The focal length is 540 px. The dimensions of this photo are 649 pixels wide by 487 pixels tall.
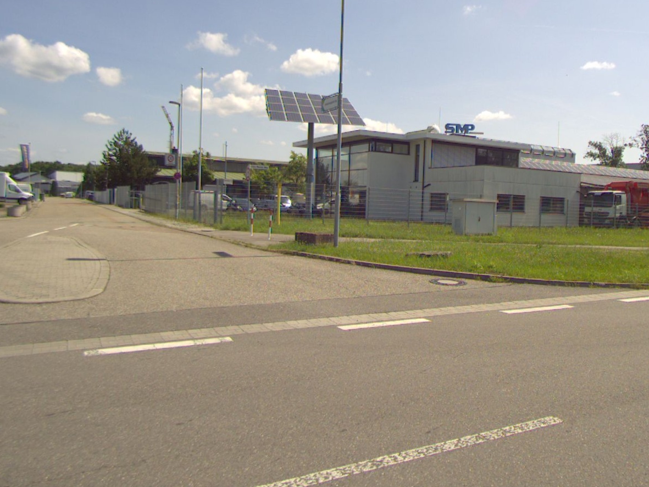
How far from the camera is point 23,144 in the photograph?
6895 centimetres

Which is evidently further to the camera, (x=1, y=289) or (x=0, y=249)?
(x=0, y=249)

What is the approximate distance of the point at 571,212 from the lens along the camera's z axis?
4156cm

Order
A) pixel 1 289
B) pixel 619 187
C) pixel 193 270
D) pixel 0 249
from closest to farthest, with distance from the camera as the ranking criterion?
pixel 1 289, pixel 193 270, pixel 0 249, pixel 619 187

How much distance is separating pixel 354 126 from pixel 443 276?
3170 centimetres

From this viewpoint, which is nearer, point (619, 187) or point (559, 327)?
point (559, 327)

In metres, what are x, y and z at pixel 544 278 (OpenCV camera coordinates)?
(4.76, 0.74, 11.36)

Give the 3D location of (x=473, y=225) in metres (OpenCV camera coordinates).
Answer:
(7.25, -0.84, 25.64)

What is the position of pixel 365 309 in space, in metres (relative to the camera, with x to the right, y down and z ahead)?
(0.64, 0.97, 8.35)

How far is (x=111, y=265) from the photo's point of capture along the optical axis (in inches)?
467

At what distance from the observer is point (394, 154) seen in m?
44.5

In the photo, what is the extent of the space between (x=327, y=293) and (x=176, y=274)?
3.23 m

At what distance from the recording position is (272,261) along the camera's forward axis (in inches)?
503

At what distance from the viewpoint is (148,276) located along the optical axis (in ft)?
35.2

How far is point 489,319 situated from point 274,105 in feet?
97.9

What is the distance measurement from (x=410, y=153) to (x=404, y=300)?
36912 mm

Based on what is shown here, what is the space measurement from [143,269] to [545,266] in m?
8.79

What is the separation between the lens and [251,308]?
27.1ft

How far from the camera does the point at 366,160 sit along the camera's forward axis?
143 feet

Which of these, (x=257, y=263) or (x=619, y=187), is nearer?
(x=257, y=263)

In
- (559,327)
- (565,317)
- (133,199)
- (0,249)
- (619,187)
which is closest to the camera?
(559,327)

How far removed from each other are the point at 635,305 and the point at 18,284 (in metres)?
10.2

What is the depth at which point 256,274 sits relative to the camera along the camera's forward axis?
11.1m
